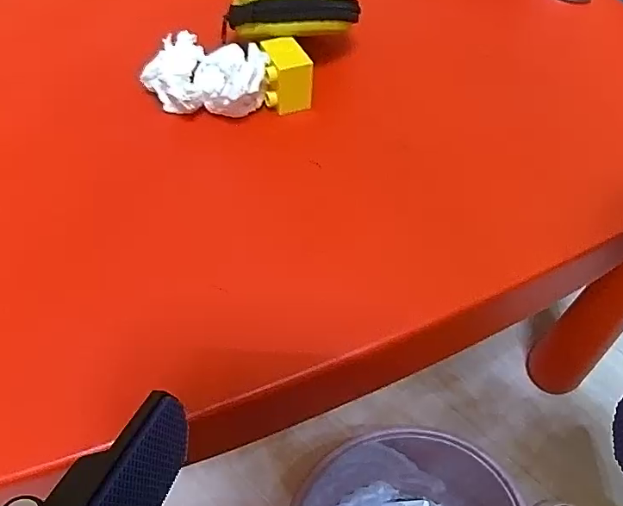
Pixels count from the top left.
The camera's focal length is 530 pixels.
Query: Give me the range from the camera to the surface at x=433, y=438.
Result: 17.4 inches.
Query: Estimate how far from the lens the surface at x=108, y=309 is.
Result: 8.4 inches.
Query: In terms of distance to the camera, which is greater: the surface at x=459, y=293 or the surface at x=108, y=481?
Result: The surface at x=459, y=293.
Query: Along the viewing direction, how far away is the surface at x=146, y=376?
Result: 7.7 inches.
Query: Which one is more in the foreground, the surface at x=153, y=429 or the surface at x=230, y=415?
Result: The surface at x=153, y=429.
